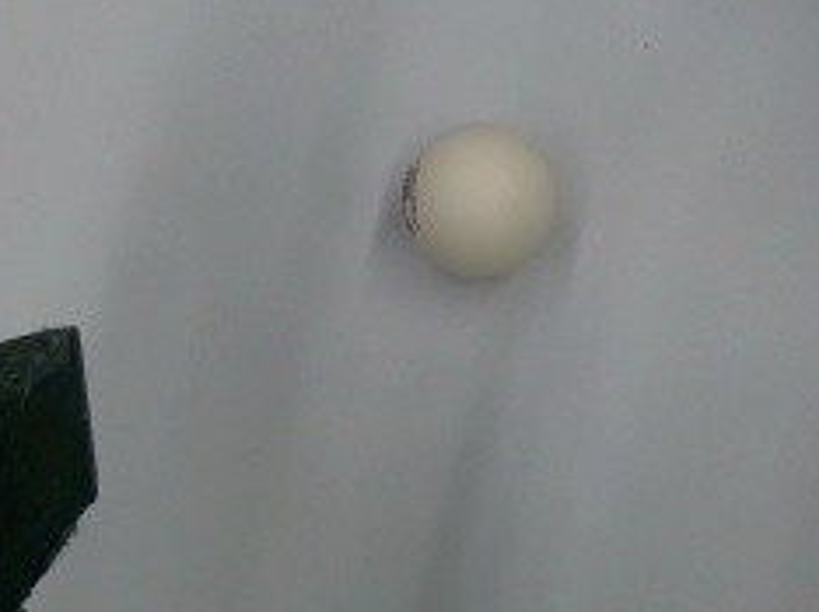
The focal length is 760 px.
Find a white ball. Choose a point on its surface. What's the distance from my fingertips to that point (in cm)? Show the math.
Where the fingertips would meet: pixel (460, 354), depth ~ 11.4 cm
White ball: pixel (481, 183), depth ~ 18.7 cm
Ahead = object depth - fingertip depth = 18.7 - 11.4 = 7.3 cm
Right of the fingertips ~ 1.1 cm
Down from the fingertips ~ -3.7 cm
Straight-line distance = sqrt(ahead**2 + right**2 + down**2) = sqrt(7.3**2 + 1.1**2 + (-3.7)**2) = 8.3 cm
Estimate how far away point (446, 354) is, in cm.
22.0
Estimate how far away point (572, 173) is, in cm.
22.1
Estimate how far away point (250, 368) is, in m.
0.231
